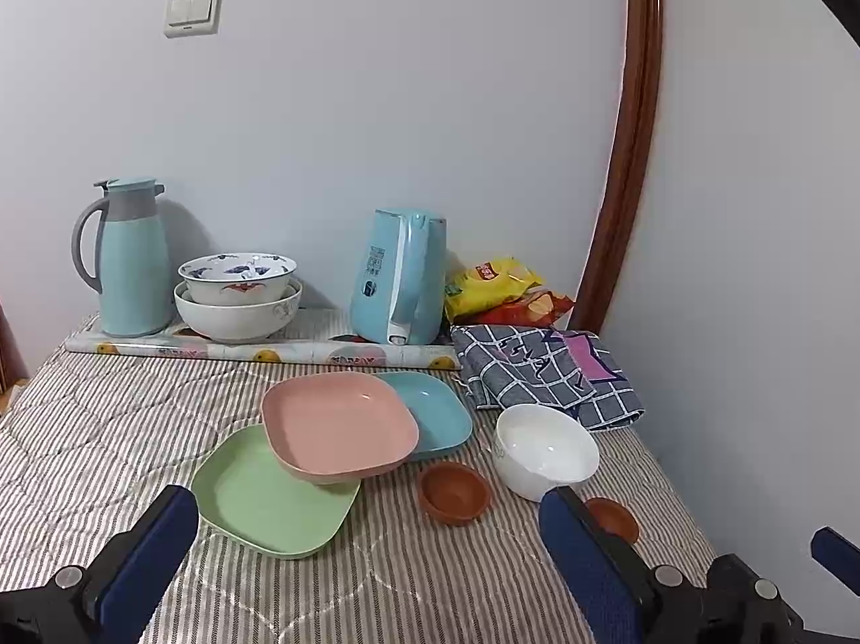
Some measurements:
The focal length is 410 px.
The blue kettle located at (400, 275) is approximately 13.1 centimeters in width.
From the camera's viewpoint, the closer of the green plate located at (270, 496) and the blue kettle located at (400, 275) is the green plate.
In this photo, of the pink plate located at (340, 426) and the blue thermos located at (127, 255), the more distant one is the blue thermos.
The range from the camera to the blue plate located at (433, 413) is 48.9 centimeters.
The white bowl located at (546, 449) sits 43.3 centimeters from the camera.
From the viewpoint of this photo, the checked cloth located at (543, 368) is 55.1 centimeters away.
